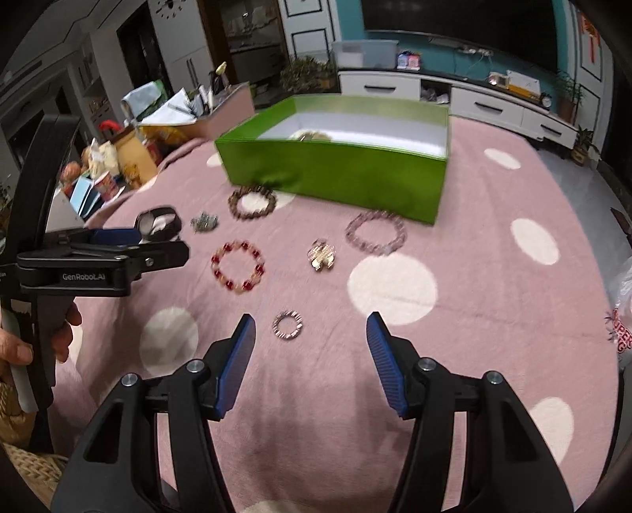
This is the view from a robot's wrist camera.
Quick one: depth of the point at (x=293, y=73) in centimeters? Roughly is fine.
It's about 157 cm away.

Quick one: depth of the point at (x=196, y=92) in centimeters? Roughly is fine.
It's about 54 cm away.

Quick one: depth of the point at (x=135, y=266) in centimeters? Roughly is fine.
It's about 11 cm away.

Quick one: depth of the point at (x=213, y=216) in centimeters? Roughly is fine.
It's about 27 cm away.

